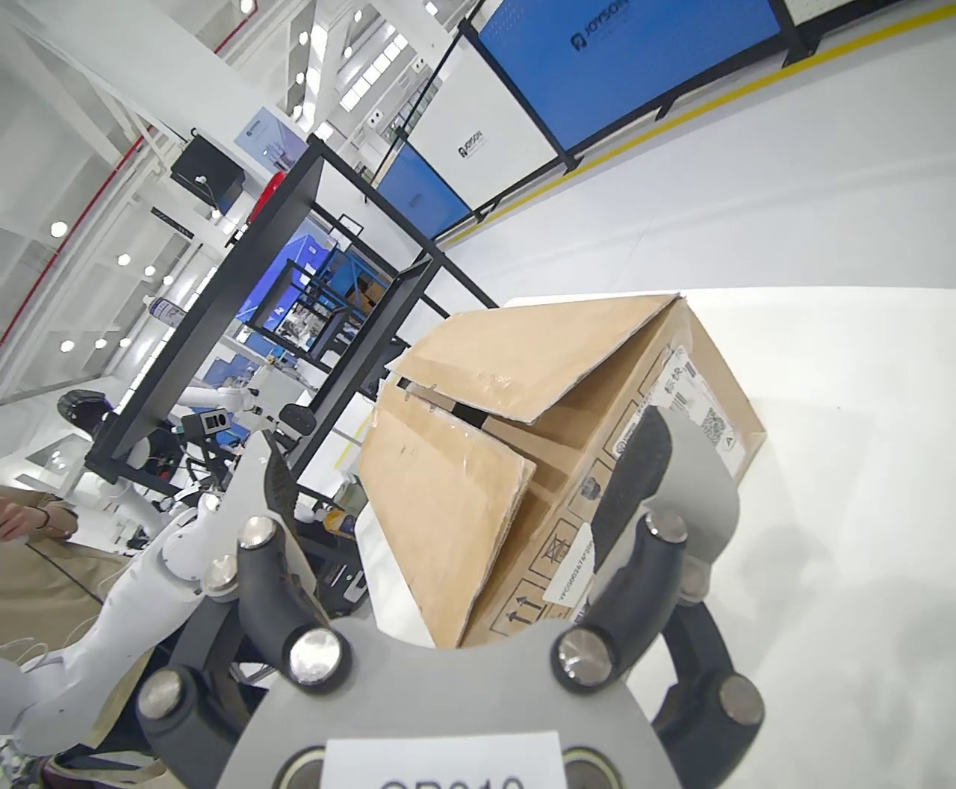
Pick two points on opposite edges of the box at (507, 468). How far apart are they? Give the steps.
Real size: about 26.9 cm
Edges: (387, 540), (713, 346)
Apparent size = sqrt((713 - 387)^2 + (540 - 346)^2) = 379 px
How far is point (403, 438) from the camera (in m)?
0.333
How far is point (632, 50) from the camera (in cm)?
185.9
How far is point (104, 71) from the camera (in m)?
2.562
